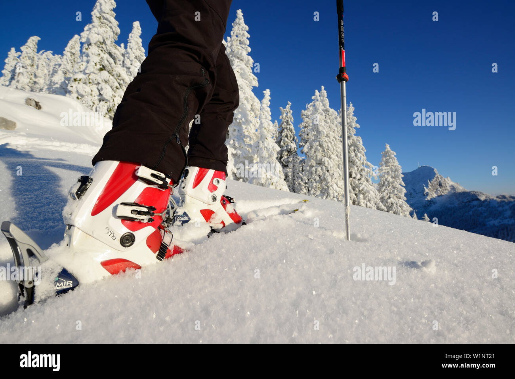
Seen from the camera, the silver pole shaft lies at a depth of 0.95m.
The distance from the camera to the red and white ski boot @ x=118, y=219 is 0.58m.
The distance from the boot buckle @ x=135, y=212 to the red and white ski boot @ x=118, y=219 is 0.04m.
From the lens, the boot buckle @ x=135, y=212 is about 0.59m away.
